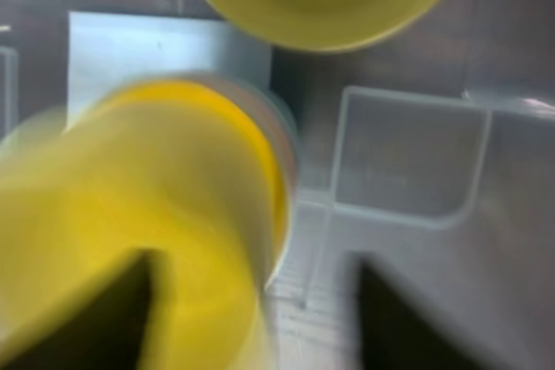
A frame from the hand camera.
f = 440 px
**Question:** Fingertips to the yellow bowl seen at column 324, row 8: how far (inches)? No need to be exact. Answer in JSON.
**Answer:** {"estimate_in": 6}

